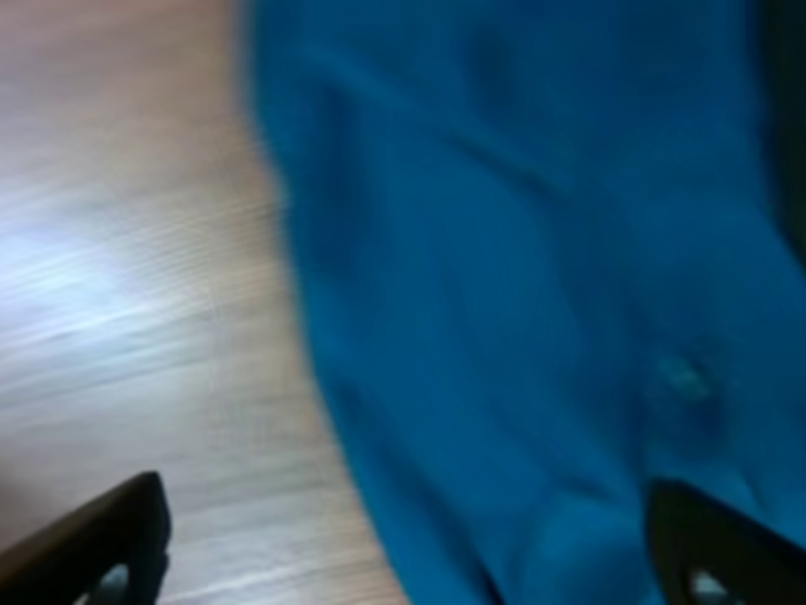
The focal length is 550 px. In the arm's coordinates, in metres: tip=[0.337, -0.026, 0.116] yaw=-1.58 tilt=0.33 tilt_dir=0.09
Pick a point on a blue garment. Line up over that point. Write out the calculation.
Blue garment: at (575, 338)
Going straight down, the gripper lands at: (429, 362)
Offset right in the image ≈ 0.055 m
Offset up in the image ≈ 0.011 m
Image right, in the arm's axes = (cos(yaw), sin(yaw)) = (cos(-1.58), sin(-1.58)) = (-0.009, -1.000)
Image up, in the arm's axes = (-sin(yaw), cos(yaw)) = (1.000, -0.009)
Move = offset right * image right + offset up * image up = 0.055 * (-0.009, -1.000) + 0.011 * (1.000, -0.009) = (0.011, -0.055) m
Goal = tip + move = (0.337, -0.026) + (0.011, -0.055) = (0.348, -0.081) m
Distance to move = sqrt(0.011^2 + (-0.055)^2) = 0.056 m
Lined up before moving (within 0.02 m)? 0.056 >= 0.02, so no
